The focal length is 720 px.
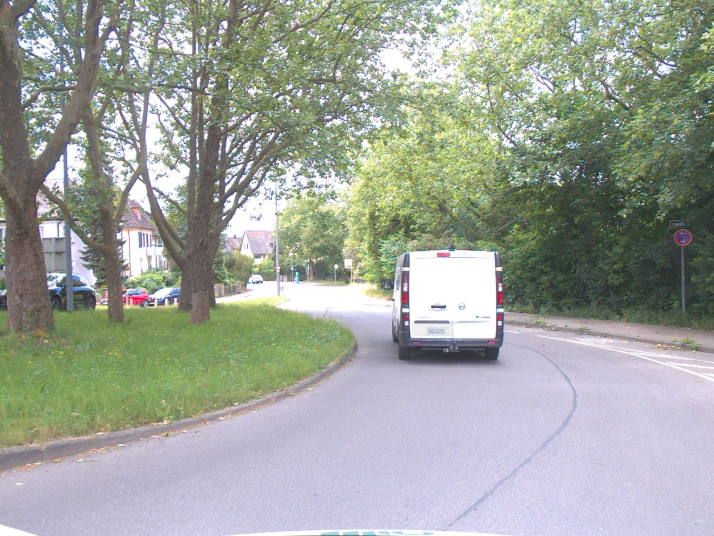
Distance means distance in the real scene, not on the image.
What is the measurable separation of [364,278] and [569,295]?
4820 cm

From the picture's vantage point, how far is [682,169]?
17.9 metres

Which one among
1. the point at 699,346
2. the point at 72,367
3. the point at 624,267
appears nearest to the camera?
the point at 72,367

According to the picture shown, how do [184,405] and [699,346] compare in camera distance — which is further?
[699,346]

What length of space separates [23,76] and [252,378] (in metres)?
8.53

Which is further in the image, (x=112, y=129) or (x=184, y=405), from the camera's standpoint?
(x=112, y=129)

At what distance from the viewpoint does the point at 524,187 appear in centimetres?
2486

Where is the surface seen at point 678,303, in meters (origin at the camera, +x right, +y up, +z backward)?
(8.52, -0.91, -19.31)

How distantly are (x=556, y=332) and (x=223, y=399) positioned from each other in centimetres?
1350

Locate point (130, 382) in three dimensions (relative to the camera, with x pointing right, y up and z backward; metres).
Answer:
(-2.61, -1.26, -8.26)

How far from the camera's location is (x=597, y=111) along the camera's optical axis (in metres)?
23.4

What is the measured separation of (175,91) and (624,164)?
37.6 ft

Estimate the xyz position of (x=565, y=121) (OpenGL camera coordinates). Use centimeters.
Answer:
(591, 396, -2057)

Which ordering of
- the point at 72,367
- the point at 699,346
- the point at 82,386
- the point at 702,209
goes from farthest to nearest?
1. the point at 702,209
2. the point at 699,346
3. the point at 72,367
4. the point at 82,386

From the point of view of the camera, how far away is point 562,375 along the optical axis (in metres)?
11.1

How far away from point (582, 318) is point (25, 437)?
1947 cm

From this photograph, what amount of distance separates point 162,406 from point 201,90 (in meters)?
9.08

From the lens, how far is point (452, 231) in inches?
1591

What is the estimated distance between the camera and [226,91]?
15155 mm

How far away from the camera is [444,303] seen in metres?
12.3

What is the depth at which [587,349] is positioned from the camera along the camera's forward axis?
15154mm

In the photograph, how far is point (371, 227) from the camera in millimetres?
49443

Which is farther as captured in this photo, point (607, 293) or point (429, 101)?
point (607, 293)
